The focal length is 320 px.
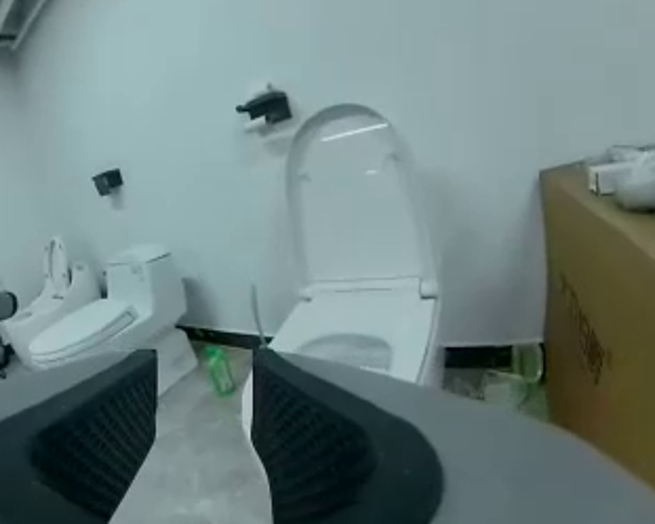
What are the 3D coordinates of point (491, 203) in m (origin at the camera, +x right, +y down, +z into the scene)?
(0.506, -0.159, 0.995)

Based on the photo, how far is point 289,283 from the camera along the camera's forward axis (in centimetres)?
135.5

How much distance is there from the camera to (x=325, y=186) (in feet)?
2.995

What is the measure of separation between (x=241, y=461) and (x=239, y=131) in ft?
3.887

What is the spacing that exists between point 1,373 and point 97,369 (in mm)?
2477

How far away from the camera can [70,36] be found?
120.1 centimetres

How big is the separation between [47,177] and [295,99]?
2.202 metres

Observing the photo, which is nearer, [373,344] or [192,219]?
[373,344]

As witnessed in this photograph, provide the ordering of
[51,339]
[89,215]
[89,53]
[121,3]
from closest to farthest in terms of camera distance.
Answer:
1. [51,339]
2. [121,3]
3. [89,53]
4. [89,215]

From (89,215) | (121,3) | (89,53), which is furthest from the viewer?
(89,215)

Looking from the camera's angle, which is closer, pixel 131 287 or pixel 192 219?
pixel 131 287

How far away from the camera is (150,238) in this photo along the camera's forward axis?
1.570 m

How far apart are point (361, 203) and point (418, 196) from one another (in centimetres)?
15.3

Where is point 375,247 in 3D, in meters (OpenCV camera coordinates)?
(0.130, -0.038, 0.903)

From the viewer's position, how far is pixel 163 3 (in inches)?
39.12

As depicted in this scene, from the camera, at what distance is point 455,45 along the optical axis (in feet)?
2.751

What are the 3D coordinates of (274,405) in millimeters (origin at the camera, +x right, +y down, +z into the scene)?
(-15, 47, 103)

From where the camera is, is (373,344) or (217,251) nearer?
(373,344)

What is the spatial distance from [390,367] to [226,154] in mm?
999

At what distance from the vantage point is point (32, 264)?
1.754m

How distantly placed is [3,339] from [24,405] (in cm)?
257.6

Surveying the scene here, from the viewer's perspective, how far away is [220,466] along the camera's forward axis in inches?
37.22

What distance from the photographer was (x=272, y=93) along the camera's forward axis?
97.9 centimetres
